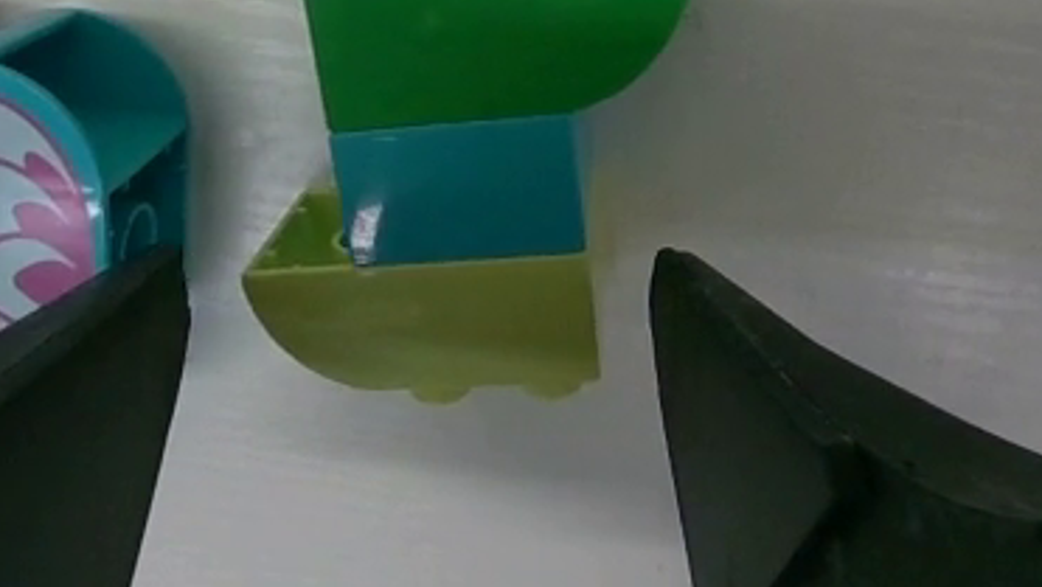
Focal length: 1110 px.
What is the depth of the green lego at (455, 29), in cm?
13.5
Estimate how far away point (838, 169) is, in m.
0.165
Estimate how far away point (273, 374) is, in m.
0.192
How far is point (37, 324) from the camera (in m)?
0.113
